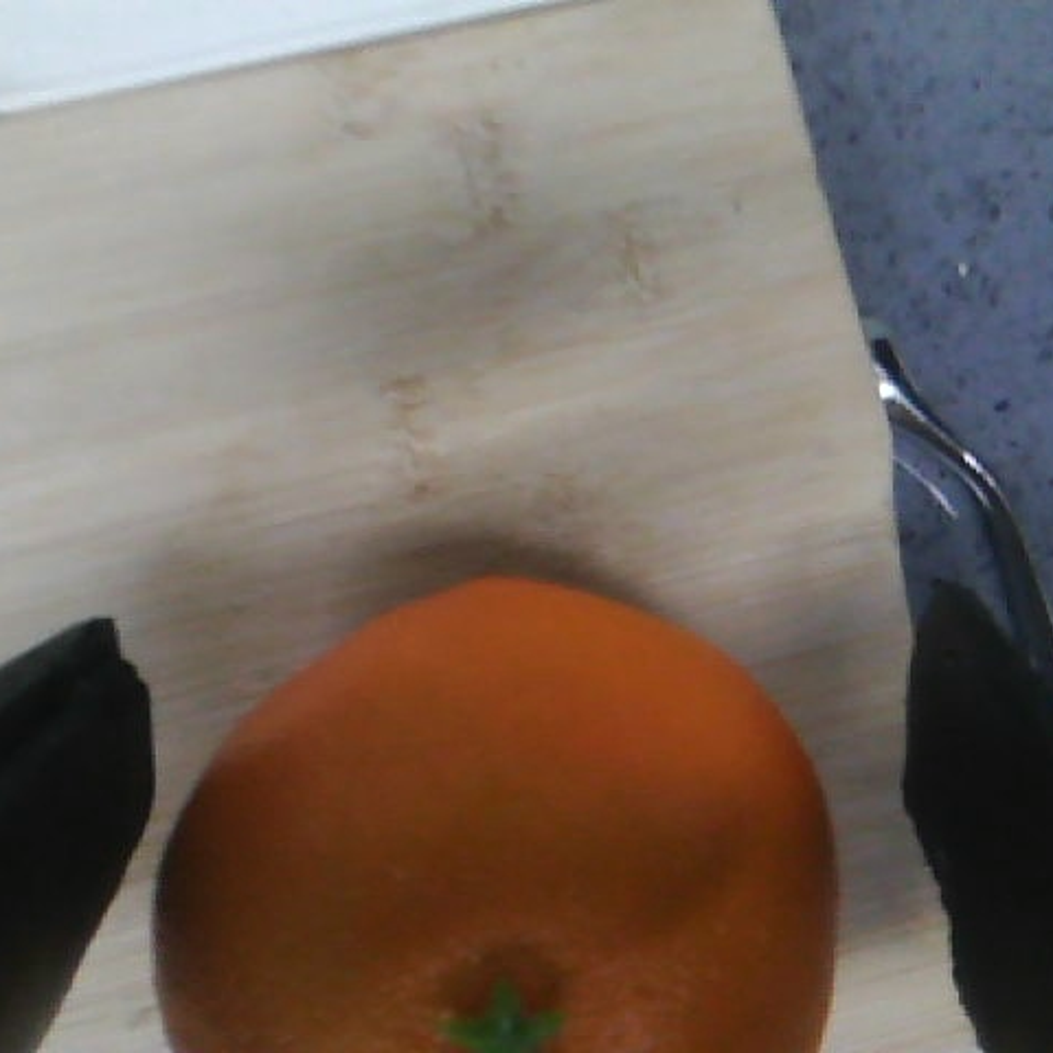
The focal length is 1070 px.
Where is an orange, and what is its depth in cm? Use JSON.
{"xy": [523, 823], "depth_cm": 10.0}
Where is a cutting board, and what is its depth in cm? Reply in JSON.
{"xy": [244, 360], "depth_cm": 15.9}
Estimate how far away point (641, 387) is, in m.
0.163
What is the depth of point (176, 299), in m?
0.159
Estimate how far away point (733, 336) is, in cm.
16.4
